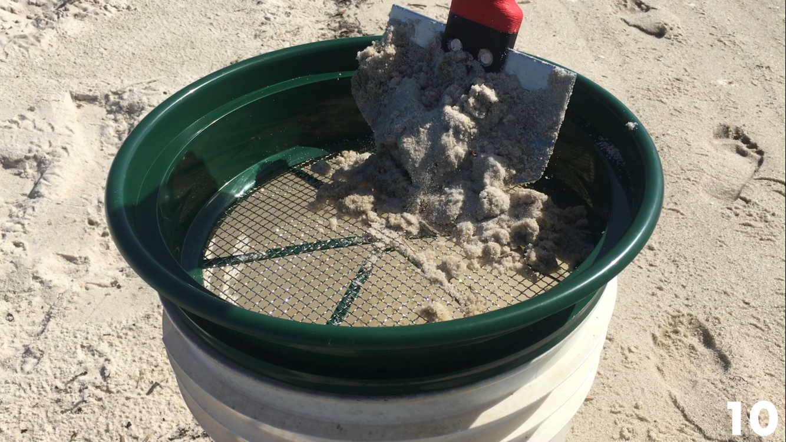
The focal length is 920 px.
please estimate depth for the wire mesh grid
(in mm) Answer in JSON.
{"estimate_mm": 724}
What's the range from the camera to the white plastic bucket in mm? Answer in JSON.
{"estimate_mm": 561}
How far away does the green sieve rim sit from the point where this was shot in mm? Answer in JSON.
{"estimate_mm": 498}
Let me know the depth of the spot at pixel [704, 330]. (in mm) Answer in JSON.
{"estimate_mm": 869}
